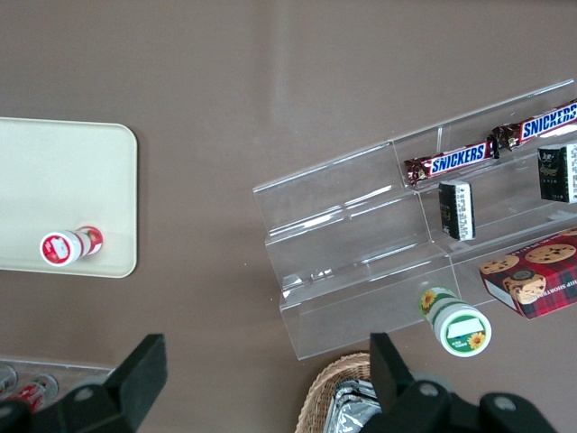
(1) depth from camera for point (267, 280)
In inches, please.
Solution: ~24.2in.
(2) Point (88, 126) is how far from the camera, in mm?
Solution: ~590mm.
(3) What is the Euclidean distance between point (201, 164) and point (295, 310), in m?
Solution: ~0.283m.
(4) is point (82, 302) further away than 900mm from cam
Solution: No.
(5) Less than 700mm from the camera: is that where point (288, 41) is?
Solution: Yes.
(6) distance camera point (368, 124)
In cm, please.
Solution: ~56.7cm.
